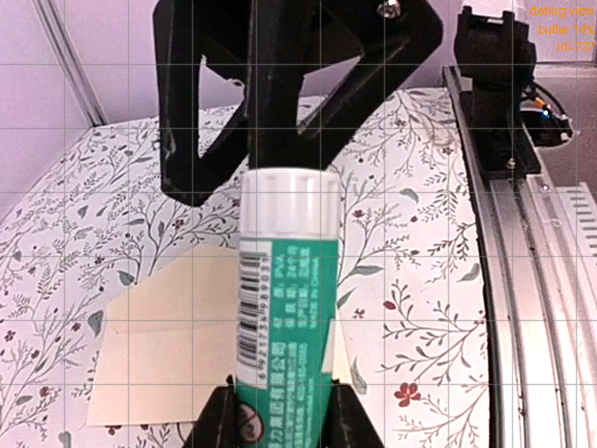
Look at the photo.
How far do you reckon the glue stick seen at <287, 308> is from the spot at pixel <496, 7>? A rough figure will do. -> 407 mm.
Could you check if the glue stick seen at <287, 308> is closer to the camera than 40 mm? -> No.
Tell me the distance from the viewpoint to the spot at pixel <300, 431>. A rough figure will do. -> 78 mm.
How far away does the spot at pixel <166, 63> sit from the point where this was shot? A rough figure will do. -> 122 mm.
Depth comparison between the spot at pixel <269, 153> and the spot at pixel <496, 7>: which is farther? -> The spot at pixel <496, 7>.
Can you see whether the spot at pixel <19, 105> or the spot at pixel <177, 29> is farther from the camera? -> The spot at pixel <19, 105>.
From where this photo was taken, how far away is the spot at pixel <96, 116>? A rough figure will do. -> 821 mm.
